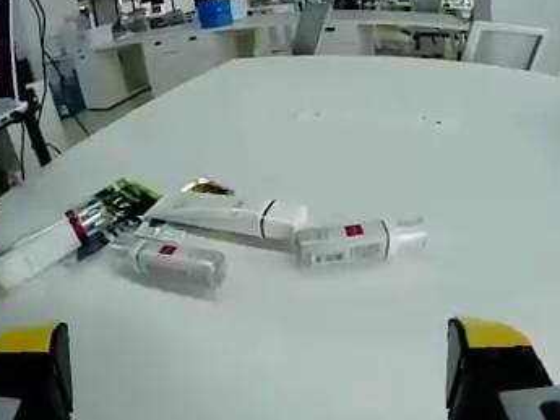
Which is nearest the camera out of point x=322, y=297 and point x=215, y=197?
Point x=322, y=297 is closer.
distance from camera to point x=531, y=263? A rough figure will do.
I'd estimate 27 centimeters.
What's the distance to point x=77, y=64 from the camera position? A rough figure will do.
The depth is 307 centimeters.
what depth is point x=73, y=117 at
A rough figure will do.
It's roughly 316 centimeters from the lens.
point x=534, y=101 vs point x=138, y=313, which is further away
The more distant is point x=534, y=101.
Kindly provide the distance between point x=77, y=64 and point x=531, y=263. A rough figure will do.
Around 411 centimeters, point to point.
What is the direct line distance between point x=138, y=313 and point x=73, y=117? A rough figure will do.
~374 centimeters
Report the point-to-point distance between point x=534, y=101 and point x=215, y=197. A rough figure will do.
~74 centimeters
